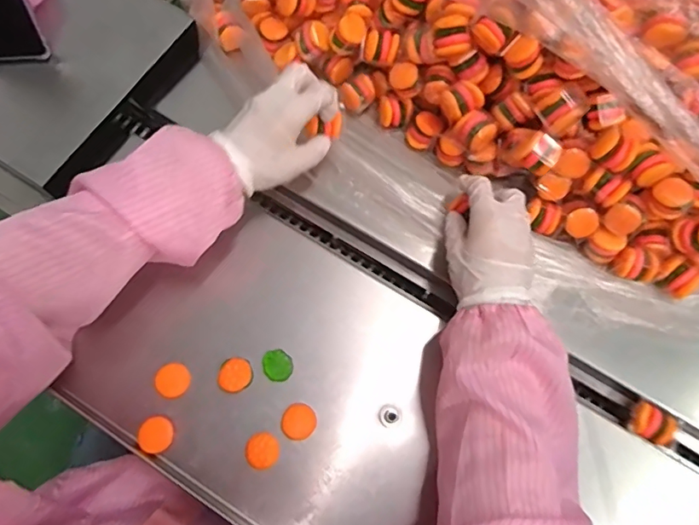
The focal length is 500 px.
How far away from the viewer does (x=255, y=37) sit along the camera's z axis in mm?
530

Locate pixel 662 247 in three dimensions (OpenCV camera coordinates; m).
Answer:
(0.283, -0.014, 0.452)

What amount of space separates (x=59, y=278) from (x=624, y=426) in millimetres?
473

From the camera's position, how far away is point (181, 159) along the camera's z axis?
37.1cm

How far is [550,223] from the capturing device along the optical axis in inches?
18.16

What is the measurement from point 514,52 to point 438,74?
72 mm

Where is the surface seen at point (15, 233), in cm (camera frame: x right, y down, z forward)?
(-22.5, -1.9, 33.1)

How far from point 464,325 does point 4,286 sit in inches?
12.46

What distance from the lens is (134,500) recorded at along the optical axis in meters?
0.502

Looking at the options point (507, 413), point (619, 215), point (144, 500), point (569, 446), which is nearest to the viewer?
point (507, 413)

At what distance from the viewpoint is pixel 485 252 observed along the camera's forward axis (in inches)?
15.62

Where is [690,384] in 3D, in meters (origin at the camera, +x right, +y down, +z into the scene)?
(0.958, 0.343, 1.406)

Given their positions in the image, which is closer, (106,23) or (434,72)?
(434,72)

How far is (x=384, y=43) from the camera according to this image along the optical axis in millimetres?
468

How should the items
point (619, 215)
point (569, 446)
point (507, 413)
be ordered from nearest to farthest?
point (507, 413) < point (569, 446) < point (619, 215)

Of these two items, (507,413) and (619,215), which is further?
(619,215)

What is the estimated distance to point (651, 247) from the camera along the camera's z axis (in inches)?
17.85

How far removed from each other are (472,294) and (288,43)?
316 millimetres

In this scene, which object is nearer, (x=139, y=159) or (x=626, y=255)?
(x=139, y=159)

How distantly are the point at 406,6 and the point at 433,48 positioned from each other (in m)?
0.066

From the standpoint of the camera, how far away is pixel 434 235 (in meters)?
0.469

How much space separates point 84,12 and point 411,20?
34.3 centimetres

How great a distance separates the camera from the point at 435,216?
468mm
